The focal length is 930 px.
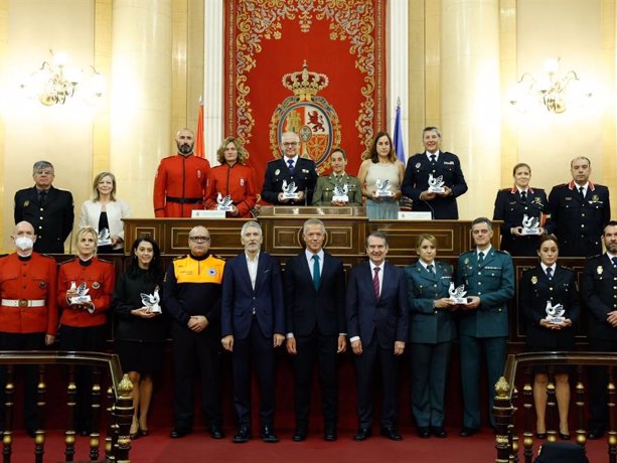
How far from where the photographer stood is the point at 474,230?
7.37m

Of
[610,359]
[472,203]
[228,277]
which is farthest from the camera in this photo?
[472,203]

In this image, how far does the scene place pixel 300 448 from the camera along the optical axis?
22.0ft

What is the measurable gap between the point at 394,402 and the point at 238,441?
4.02 feet

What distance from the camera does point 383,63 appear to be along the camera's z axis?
1241 cm

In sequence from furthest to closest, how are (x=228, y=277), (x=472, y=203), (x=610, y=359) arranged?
(x=472, y=203)
(x=228, y=277)
(x=610, y=359)

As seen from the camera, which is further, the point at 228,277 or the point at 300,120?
the point at 300,120

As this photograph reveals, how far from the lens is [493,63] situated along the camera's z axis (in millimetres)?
11302

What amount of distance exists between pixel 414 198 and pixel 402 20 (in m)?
4.71

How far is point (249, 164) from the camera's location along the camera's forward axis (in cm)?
1219

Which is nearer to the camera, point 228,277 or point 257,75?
point 228,277

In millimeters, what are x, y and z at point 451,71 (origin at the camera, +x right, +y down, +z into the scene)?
(1744, -1946, 11314)

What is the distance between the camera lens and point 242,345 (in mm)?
7071

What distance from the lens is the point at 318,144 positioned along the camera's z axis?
40.6 feet

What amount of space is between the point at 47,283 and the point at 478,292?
11.1 feet

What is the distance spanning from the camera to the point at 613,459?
560 centimetres

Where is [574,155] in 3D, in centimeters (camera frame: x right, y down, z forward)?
(337, -96, 1176)

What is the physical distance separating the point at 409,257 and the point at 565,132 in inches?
196

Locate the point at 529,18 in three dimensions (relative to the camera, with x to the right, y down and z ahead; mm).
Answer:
(2884, -2773, 12071)

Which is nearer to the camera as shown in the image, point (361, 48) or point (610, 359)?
point (610, 359)

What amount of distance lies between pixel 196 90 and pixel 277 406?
5.96 m

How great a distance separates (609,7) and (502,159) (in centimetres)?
240

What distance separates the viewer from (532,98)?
11.8m
